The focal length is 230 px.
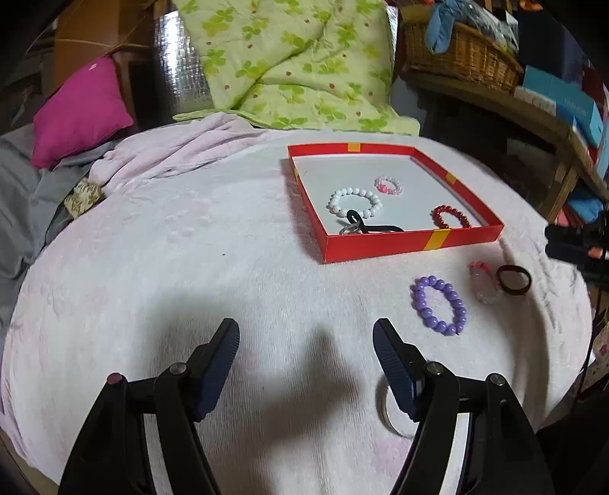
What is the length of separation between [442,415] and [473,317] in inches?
6.67

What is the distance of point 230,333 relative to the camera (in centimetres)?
10.7

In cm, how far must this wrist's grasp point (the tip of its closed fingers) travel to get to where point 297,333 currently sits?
4.7

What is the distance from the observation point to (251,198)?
305 mm

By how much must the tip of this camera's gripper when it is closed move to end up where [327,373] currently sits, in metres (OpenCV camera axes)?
(0.017, 0.044, 0.020)

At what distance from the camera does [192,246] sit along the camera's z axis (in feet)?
0.79

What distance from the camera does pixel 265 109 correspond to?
0.66 metres

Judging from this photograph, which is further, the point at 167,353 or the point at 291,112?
the point at 291,112

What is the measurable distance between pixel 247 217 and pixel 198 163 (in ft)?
0.96

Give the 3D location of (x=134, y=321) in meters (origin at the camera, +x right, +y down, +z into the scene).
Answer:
(-0.157, 0.056, 0.170)

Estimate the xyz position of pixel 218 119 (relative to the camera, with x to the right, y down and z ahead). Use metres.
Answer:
(-0.203, -0.337, 0.454)

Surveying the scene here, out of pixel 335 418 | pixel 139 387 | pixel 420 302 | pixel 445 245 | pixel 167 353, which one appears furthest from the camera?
pixel 445 245

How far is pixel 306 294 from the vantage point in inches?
7.80

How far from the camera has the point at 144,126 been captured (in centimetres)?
64.8

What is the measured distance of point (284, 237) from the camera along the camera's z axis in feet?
0.83

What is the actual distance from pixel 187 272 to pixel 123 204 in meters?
0.28

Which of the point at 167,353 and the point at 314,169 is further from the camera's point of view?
the point at 314,169

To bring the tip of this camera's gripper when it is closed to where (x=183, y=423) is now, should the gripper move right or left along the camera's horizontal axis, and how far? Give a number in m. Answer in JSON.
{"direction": "left", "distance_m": 0.035}

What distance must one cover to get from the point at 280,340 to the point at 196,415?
11.1 cm

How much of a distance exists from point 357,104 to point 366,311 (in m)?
0.79

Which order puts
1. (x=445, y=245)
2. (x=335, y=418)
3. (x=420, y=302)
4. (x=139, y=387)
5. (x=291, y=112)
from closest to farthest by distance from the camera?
(x=139, y=387) < (x=335, y=418) < (x=420, y=302) < (x=445, y=245) < (x=291, y=112)

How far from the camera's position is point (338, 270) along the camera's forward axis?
214 millimetres

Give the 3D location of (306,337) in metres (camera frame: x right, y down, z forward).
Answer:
(0.002, 0.058, 0.170)

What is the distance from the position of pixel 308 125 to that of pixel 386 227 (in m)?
0.51

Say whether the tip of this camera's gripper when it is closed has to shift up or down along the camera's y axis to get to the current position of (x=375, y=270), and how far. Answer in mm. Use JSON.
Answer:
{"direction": "up", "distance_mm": 26}

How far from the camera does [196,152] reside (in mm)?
443
